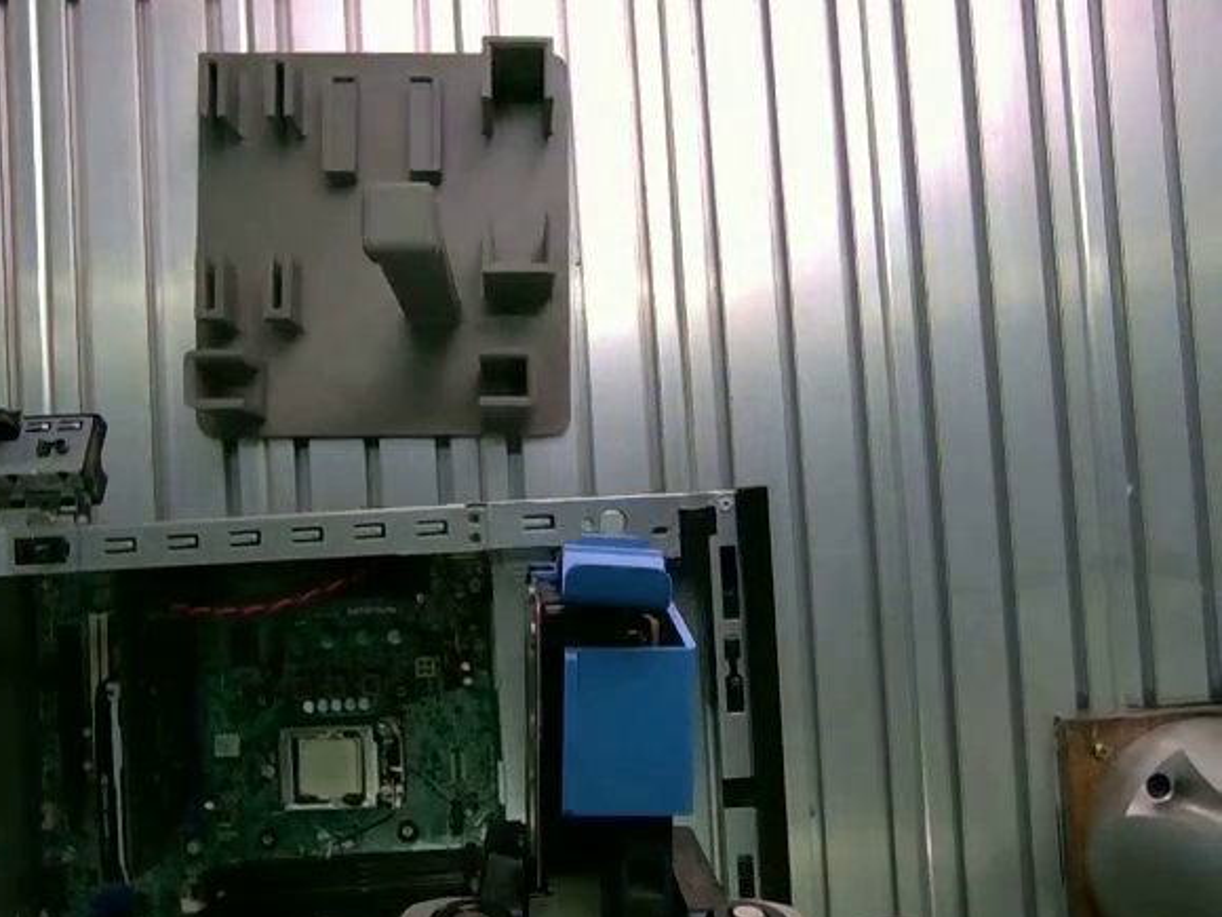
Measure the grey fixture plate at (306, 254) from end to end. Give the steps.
True size ≈ 21.4 cm
Endpoints: (378, 55), (378, 435)
Apparent size = 435 - 55 = 380 px
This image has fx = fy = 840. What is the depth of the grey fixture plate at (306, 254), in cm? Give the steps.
Distance from the camera = focal length × true size / apparent size = 840 × 21.4 / 380 = 47.3 cm
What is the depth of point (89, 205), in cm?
46.6
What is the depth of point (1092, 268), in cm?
48.3
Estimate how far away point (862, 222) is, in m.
0.480
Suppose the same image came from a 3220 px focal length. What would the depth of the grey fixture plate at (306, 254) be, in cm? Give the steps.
Distance from the camera = focal length × true size / apparent size = 3220 × 21.4 / 380 = 181.3 cm
